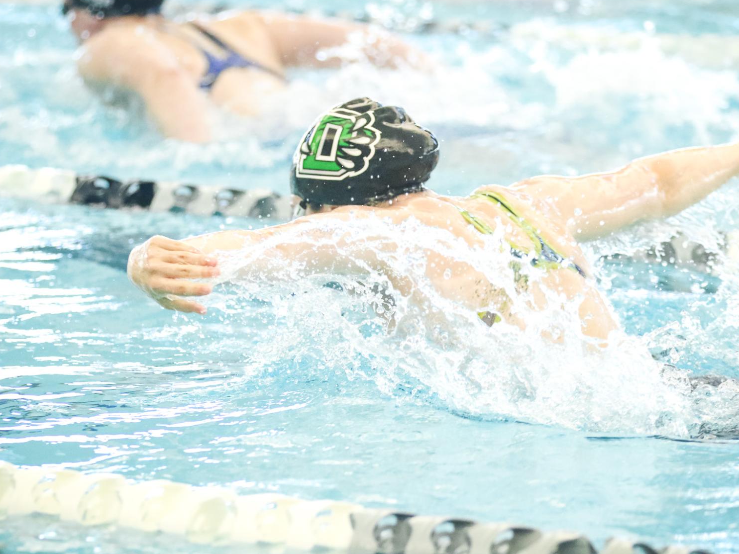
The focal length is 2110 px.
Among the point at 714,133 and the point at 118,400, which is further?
the point at 714,133

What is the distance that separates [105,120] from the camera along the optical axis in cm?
1030

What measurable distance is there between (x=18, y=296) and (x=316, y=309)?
1678mm

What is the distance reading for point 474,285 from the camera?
4798 mm

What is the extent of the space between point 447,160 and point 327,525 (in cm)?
502

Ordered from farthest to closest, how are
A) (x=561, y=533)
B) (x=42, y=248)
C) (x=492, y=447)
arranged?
(x=42, y=248)
(x=492, y=447)
(x=561, y=533)

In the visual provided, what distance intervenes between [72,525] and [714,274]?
340 centimetres

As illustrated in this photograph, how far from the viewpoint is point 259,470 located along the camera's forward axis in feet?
15.6

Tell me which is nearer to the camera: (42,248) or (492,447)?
(492,447)

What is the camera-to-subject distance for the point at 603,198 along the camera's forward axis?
217 inches

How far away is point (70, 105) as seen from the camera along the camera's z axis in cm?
1102

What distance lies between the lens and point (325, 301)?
5.54 meters

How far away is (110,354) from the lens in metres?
6.12

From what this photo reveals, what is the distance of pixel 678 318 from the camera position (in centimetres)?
656

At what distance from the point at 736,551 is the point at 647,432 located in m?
0.99

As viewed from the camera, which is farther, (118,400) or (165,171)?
(165,171)

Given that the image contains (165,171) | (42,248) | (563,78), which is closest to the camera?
(42,248)

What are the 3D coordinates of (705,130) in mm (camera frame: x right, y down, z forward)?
(1611, -705, 10117)

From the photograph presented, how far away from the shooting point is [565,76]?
11555mm

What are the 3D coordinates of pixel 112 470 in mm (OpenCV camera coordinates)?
(-580, 436, 4771)

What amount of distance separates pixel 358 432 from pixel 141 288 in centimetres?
93

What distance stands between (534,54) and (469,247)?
8.38 meters

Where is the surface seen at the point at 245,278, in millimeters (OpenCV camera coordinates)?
(-267, 3, 4558)
